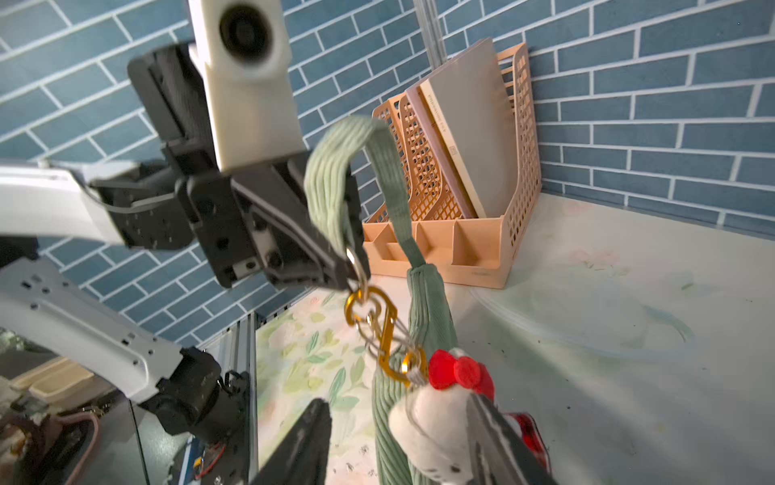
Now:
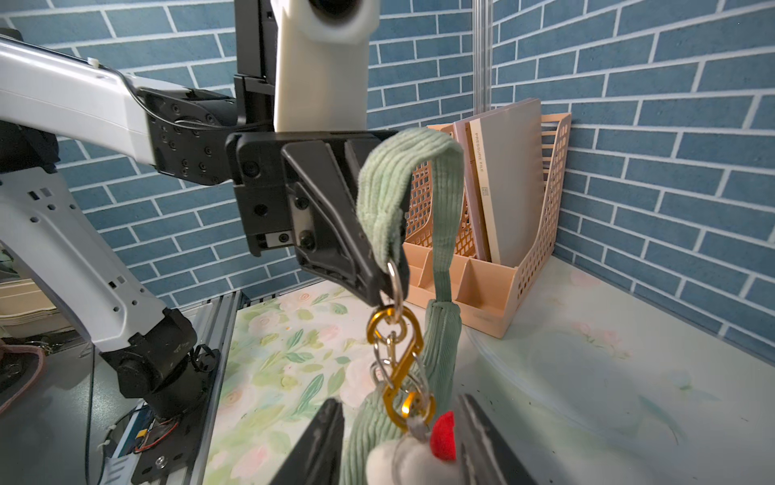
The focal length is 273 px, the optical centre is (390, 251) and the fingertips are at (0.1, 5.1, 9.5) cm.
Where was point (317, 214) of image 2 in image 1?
[277, 231]
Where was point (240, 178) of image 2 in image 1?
[197, 218]
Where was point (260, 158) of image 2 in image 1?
[211, 194]
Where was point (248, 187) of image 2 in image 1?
[206, 225]
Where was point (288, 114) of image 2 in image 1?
[229, 151]
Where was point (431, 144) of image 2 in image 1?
[357, 136]
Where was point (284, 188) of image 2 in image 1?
[240, 217]
